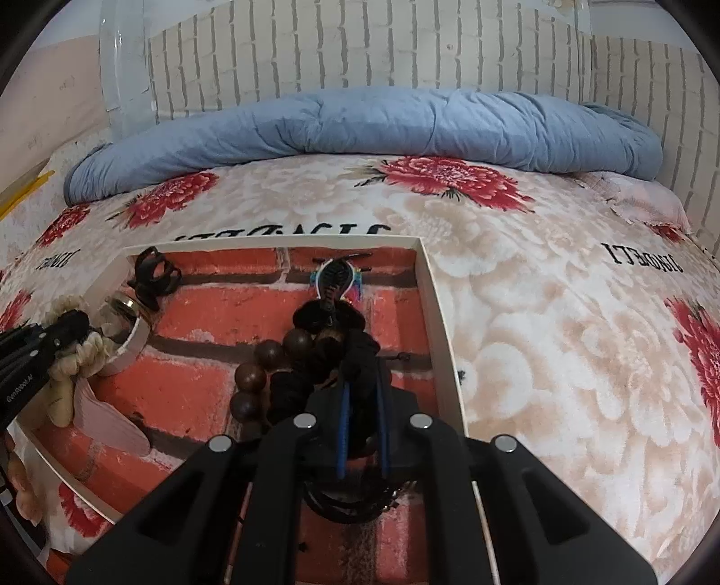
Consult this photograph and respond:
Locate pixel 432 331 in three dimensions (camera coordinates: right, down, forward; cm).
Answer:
(4.6, 2.3, 17.6)

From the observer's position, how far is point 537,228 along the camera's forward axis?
0.295 metres

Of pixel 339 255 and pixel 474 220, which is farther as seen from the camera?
pixel 474 220

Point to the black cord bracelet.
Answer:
(356, 356)

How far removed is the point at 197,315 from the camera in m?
0.200

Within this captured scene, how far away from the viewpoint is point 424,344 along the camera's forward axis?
18.2 cm

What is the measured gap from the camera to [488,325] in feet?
0.623

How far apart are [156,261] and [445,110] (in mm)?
595

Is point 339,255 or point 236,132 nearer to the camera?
point 339,255

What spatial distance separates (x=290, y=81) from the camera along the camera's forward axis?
29.05 inches

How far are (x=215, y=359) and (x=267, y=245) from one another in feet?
0.363

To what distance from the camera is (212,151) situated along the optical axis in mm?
515

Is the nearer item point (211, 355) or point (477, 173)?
point (211, 355)

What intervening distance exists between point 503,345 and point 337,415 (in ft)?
0.469

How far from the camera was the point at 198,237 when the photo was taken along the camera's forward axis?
0.299 meters

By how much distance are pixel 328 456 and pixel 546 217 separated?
1.355ft

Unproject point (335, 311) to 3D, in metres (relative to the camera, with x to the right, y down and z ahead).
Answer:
(-0.016, 0.010, 0.174)

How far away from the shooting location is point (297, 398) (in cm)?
11.6
